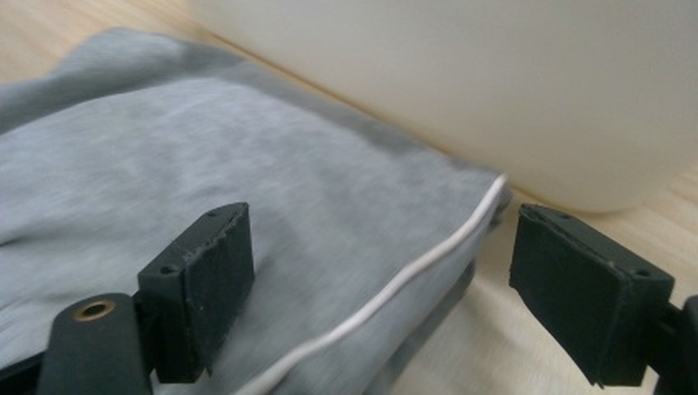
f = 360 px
### At which pixel can you see the grey sweatshirt, and how far away, in cm?
(206, 165), 14.0 cm

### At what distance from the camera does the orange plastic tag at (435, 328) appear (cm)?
No orange plastic tag in this image.

